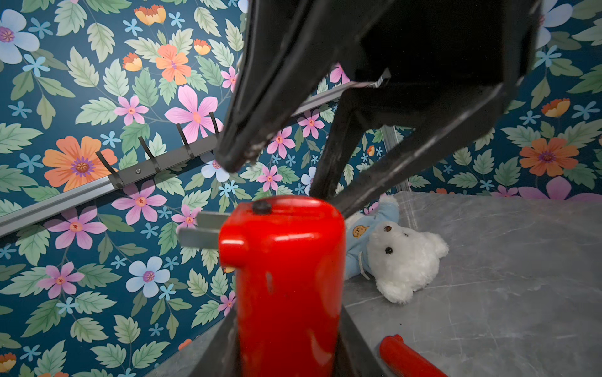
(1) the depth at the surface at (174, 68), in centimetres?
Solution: 49.0 centimetres.
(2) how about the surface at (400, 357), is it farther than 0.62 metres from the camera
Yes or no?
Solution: No.
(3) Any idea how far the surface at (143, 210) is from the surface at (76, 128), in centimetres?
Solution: 19.7 centimetres.
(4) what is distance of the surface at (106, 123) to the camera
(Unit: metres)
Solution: 0.445 metres.
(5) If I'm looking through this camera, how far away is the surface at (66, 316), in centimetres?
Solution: 42.9 centimetres.
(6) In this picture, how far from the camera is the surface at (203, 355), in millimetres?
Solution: 65 millimetres.
